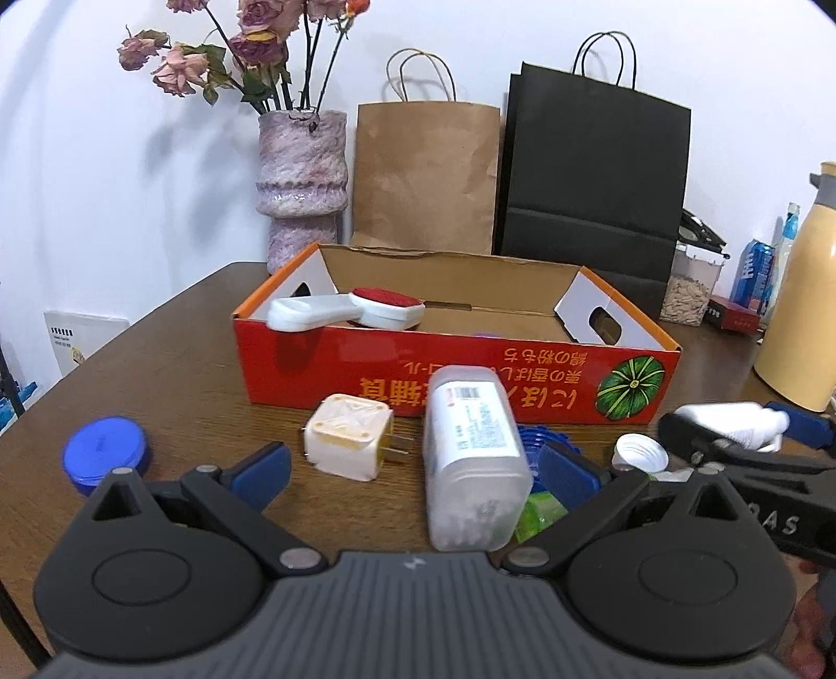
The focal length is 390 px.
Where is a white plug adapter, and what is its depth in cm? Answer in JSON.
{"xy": [347, 444], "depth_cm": 20.7}
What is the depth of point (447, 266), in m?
0.451
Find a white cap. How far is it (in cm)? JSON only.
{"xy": [640, 454], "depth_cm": 22.4}
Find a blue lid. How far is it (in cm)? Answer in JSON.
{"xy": [105, 454], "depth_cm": 18.0}
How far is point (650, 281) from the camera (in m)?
0.472
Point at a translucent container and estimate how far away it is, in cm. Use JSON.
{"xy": [470, 454], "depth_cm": 15.6}
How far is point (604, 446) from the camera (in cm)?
25.5
